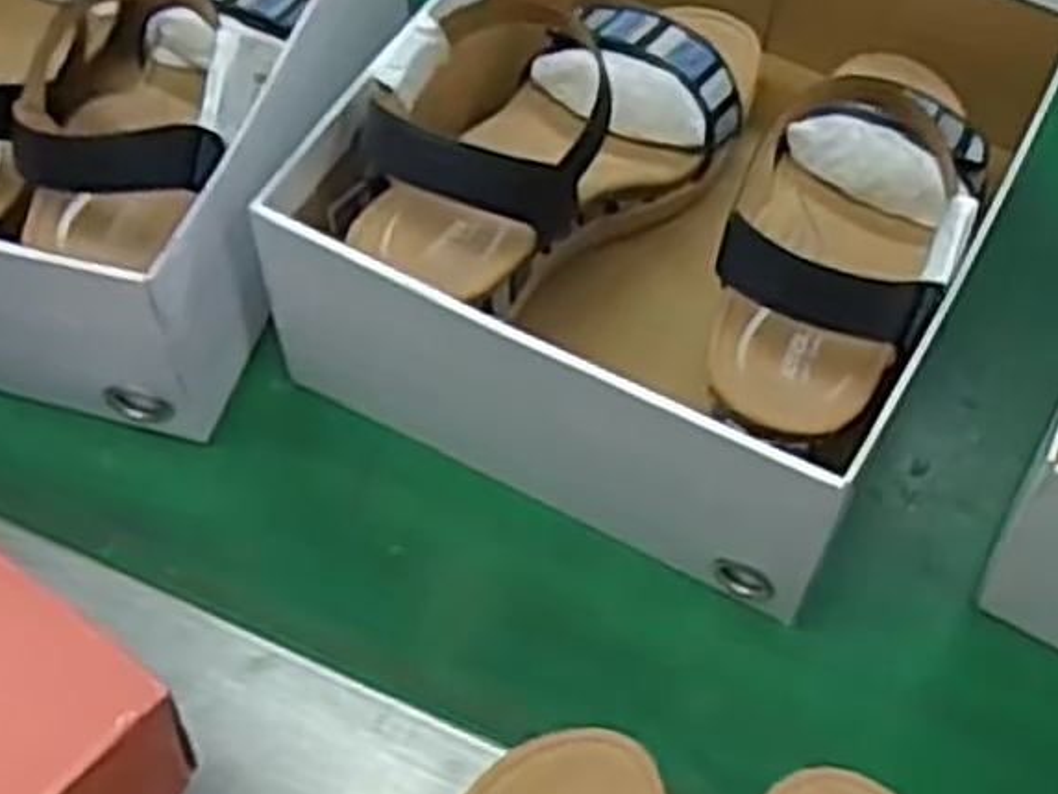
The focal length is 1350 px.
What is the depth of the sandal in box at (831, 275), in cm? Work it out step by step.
Opposite edges: (930, 68), (750, 429)
True size ≈ 16.1 cm
Size in pixels = √((930 - 750)² + (429 - 68)²) = 403 px
Distance = focal length · true size / size in pixels = 1350 · 16.1 / 403 = 53.9 cm
